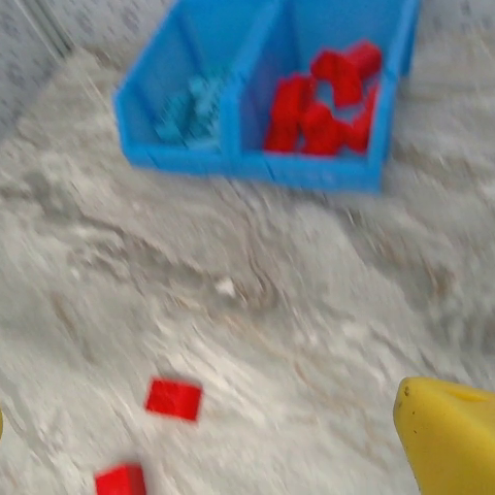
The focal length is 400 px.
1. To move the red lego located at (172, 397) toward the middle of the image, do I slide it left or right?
right
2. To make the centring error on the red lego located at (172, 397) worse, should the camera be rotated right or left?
right
